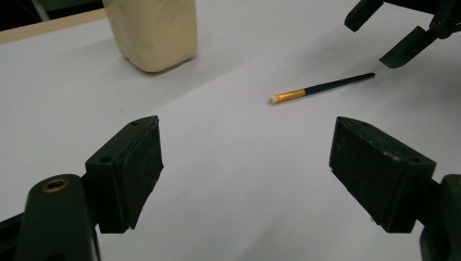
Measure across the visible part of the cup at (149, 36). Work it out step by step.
Physical size ≈ 9.6 cm
Edges: (114, 36), (197, 36)
Size in the image = 197 − 114 = 83 px
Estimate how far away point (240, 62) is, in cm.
30.9
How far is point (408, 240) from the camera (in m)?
0.162
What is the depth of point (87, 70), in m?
0.286
